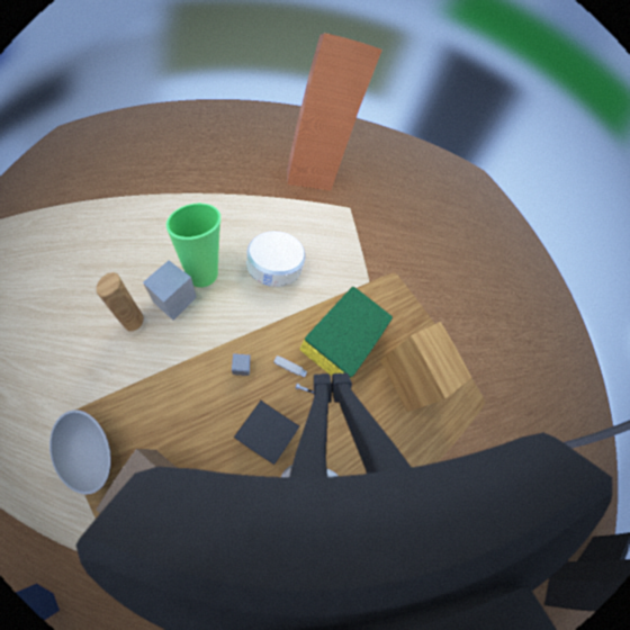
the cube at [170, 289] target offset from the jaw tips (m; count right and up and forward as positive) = (-0.181, 0.057, 0.130)
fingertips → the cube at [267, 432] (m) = 0.114
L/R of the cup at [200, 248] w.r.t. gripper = left
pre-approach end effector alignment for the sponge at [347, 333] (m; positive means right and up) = (0.031, 0.001)
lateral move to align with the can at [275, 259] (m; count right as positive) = -0.062
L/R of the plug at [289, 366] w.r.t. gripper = left
